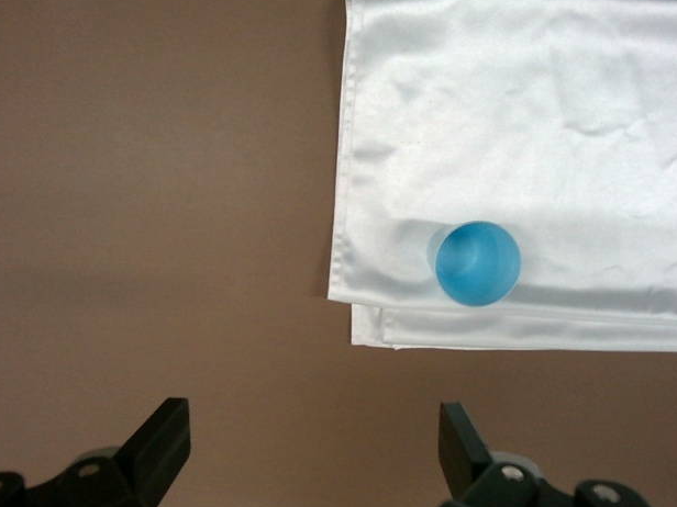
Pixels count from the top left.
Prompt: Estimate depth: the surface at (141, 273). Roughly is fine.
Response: about 45 cm

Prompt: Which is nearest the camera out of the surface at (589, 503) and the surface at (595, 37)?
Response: the surface at (589, 503)

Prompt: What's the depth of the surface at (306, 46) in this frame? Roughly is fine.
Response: about 42 cm

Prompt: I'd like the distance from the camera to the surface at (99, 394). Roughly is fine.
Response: about 47 cm

